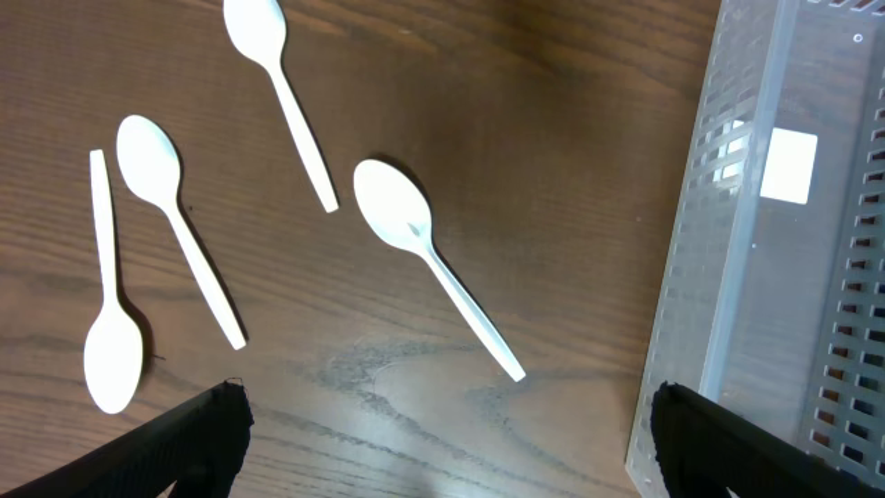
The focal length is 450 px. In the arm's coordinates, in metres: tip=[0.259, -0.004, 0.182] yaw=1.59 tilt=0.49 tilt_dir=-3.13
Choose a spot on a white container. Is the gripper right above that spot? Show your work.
White container: pixel (769, 318)
Going straight down, the gripper lands at: (442, 313)
Offset right in the image ≈ 0.208 m
Offset up in the image ≈ -0.002 m
Image right, in the arm's axes = (cos(yaw), sin(yaw)) = (cos(1.59), sin(1.59)) = (-0.019, 1.000)
Image up, in the arm's axes = (-sin(yaw), cos(yaw)) = (-1.000, -0.019)
Move = offset right * image right + offset up * image up = 0.208 * (-0.019, 1.000) + (-0.002) * (-1.000, -0.019) = (-0.002, 0.208) m
New position = tip + move = (0.259, -0.004) + (-0.002, 0.208) = (0.257, 0.204) m
Distance to move = sqrt((-0.002)^2 + 0.208^2) = 0.208 m
Lined up (within 0.02 m)? 0.208 >= 0.02, so no
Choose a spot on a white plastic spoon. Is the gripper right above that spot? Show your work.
White plastic spoon: pixel (259, 29)
Going straight down, the gripper lands at: (442, 313)
Offset right in the image ≈ -0.122 m
Offset up in the image ≈ 0.182 m
Image right, in the arm's axes = (cos(yaw), sin(yaw)) = (cos(1.59), sin(1.59)) = (-0.019, 1.000)
Image up, in the arm's axes = (-sin(yaw), cos(yaw)) = (-1.000, -0.019)
Move = offset right * image right + offset up * image up = -0.122 * (-0.019, 1.000) + 0.182 * (-1.000, -0.019) = (-0.180, -0.125) m
New position = tip + move = (0.259, -0.004) + (-0.180, -0.125) = (0.079, -0.129) m
Distance to move = sqrt((-0.180)^2 + (-0.125)^2) = 0.219 m
Lined up (within 0.02 m)? 0.219 >= 0.02, so no
